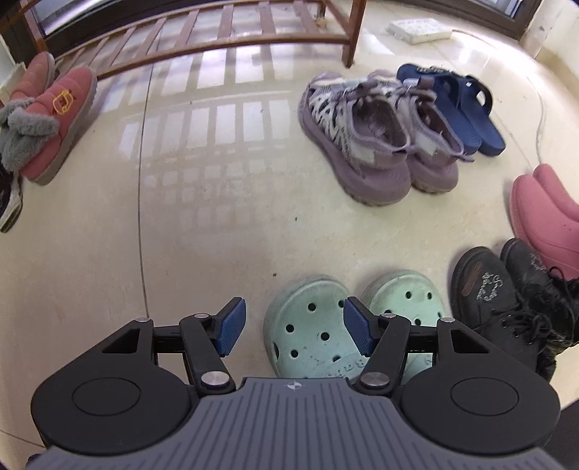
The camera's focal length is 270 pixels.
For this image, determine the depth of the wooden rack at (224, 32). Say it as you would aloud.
Thirty-three centimetres.
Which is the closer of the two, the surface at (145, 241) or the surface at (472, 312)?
The surface at (472, 312).
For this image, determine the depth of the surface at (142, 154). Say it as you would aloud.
Twenty-nine centimetres.
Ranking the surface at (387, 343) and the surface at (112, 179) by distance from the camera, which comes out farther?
The surface at (112, 179).
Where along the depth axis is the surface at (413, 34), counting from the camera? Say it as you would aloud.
Forty-two centimetres.
